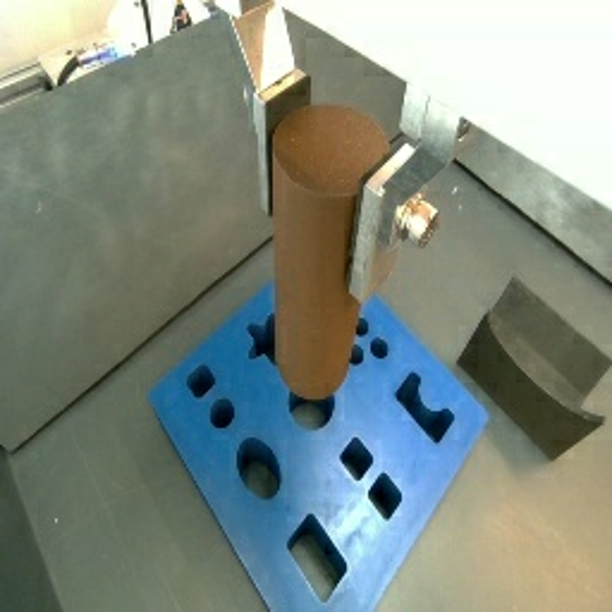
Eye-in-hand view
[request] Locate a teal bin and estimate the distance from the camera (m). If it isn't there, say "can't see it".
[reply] can't see it
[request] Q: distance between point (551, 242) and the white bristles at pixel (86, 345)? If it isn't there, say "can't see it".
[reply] can't see it
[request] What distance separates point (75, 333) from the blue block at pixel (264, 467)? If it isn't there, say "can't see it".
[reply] 0.219 m
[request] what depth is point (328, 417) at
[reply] 0.378 m
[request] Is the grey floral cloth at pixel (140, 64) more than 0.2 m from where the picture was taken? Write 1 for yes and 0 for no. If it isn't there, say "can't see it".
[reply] can't see it
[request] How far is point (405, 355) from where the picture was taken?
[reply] 0.377 m
